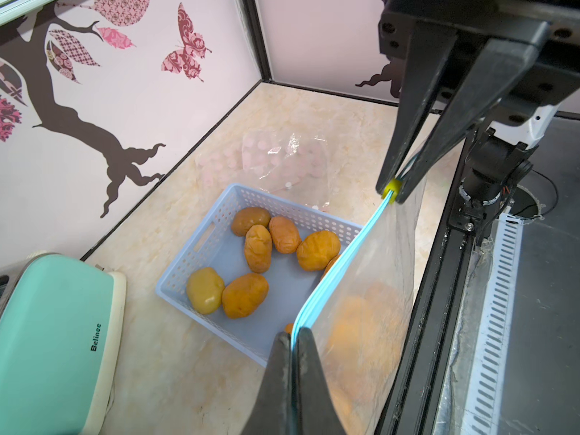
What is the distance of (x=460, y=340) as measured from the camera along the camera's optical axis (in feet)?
1.281

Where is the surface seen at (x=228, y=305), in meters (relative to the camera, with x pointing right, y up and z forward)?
(-0.109, -0.145, 0.435)

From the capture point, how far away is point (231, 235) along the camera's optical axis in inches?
22.17

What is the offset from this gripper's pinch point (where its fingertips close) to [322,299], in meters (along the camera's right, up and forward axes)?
(0.014, 0.016, 0.005)

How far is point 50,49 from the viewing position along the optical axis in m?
0.468

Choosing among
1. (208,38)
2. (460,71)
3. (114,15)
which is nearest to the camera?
(460,71)

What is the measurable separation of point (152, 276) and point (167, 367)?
18.7 cm

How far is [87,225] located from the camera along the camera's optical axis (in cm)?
62.0

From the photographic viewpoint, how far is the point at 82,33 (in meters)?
0.501

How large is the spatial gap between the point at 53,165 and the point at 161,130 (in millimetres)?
267

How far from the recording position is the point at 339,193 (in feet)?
1.919

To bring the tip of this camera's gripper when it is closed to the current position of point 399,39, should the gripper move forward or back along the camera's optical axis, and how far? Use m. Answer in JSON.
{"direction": "forward", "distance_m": 0.044}

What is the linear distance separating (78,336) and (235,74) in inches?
33.40

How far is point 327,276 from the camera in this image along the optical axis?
10.5 cm

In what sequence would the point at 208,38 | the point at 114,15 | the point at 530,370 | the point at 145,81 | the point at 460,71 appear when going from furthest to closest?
1. the point at 208,38
2. the point at 145,81
3. the point at 114,15
4. the point at 530,370
5. the point at 460,71

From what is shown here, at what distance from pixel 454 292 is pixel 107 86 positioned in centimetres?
84.8

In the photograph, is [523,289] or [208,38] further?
[208,38]

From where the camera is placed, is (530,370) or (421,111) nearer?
(421,111)

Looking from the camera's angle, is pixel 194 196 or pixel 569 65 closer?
pixel 569 65

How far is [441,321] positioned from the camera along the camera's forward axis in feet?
1.353

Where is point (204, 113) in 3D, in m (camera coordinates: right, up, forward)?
(-0.294, 0.335, 0.821)

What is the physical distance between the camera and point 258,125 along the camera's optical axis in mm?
784

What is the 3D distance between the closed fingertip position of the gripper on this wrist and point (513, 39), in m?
0.153

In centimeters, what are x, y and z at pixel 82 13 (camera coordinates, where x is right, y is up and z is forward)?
(-43.5, 39.8, 49.0)

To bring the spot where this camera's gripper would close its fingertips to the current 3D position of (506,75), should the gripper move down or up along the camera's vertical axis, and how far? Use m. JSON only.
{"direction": "up", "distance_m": 0.106}

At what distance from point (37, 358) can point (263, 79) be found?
3.339 ft

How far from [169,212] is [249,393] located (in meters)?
0.446
